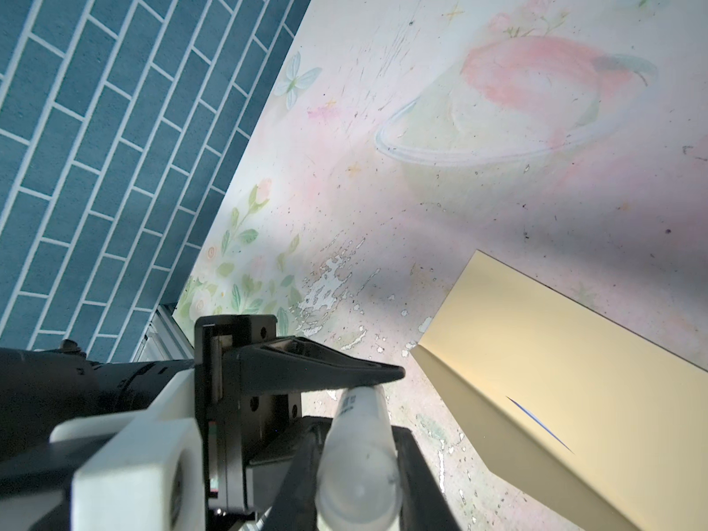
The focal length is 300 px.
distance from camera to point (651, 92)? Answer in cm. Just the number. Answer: 26.1
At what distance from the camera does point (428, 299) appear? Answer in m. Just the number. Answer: 0.322
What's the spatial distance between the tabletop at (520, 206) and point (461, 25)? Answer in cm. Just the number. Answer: 24.7
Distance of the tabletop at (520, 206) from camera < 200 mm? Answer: nope
